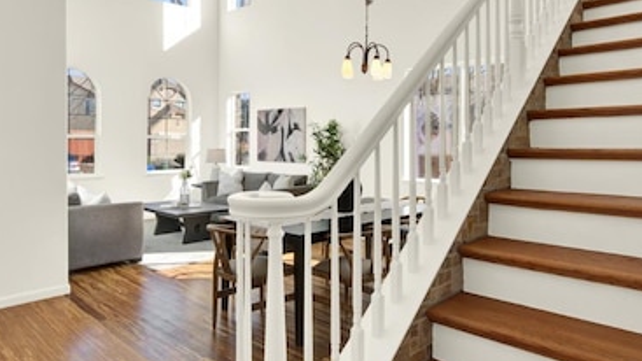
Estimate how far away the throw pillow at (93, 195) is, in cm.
531.6
